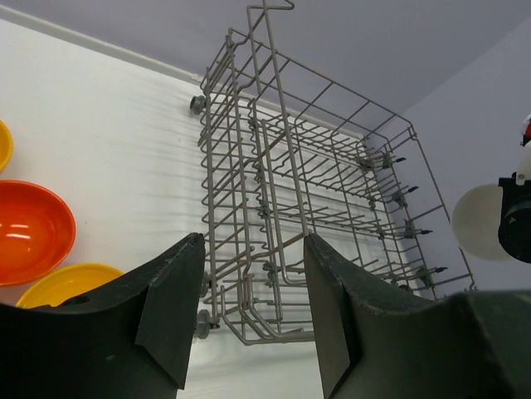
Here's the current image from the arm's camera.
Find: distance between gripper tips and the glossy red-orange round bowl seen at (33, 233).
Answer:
12.4 inches.
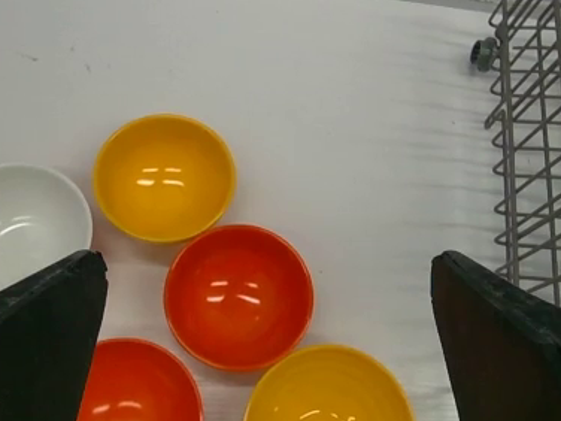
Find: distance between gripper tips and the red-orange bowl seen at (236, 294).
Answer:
12.5 inches.
